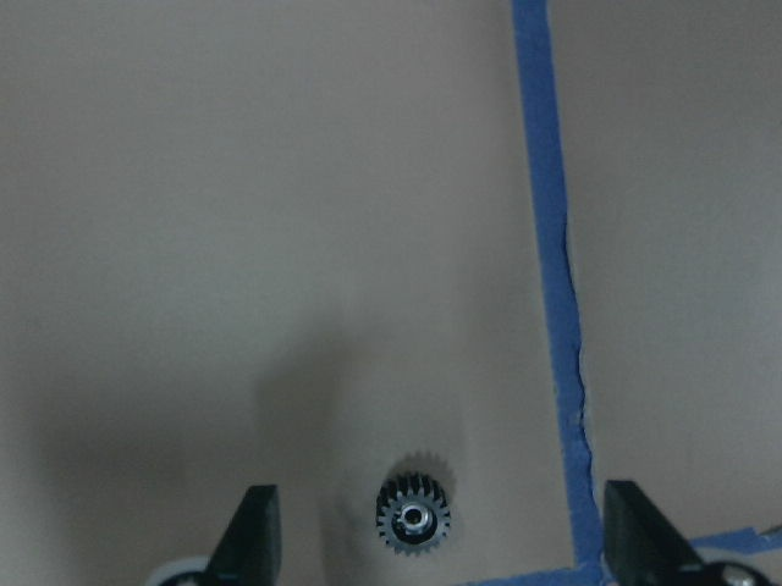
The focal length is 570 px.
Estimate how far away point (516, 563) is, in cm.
19.3
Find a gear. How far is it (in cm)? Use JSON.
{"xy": [413, 513], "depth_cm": 18.5}
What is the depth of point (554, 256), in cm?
17.6
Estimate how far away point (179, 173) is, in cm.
16.5
